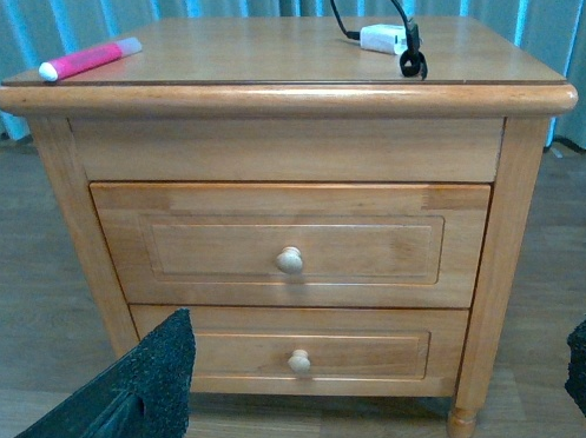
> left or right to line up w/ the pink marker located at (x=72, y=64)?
left
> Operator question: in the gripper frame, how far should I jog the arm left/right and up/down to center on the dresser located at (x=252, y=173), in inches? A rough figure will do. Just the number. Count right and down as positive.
[-3, 4]
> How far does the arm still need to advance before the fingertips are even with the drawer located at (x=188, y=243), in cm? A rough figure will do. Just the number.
31
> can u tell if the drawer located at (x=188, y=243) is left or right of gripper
left
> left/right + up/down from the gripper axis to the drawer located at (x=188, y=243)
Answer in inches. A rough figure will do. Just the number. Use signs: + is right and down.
[-6, 7]
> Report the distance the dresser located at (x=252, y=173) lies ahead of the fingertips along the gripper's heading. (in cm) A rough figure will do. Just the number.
31
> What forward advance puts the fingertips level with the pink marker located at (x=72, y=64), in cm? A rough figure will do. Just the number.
34
